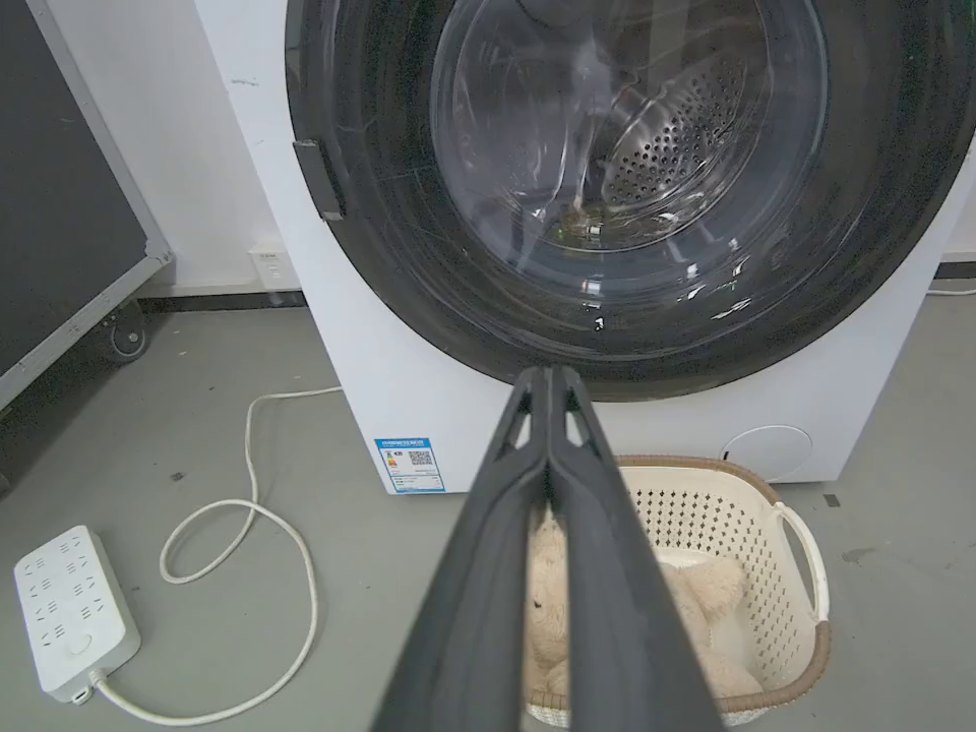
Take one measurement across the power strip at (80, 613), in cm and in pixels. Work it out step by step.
Actual size ≈ 11.2 cm
Edges: (28, 635), (123, 596)
Apparent size = √((123 − 28)² + (635 − 596)²) = 103 px
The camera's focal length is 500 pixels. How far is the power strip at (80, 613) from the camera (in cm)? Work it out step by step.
Depth = focal length × actual size / apparent size = 500 × 11.2 / 103 = 54.4 cm
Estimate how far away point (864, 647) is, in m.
0.523
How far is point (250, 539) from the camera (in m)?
0.670
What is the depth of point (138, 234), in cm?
98.1
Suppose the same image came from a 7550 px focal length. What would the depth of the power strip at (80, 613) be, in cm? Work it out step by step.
Depth = focal length × actual size / apparent size = 7550 × 11.2 / 103 = 821.0 cm
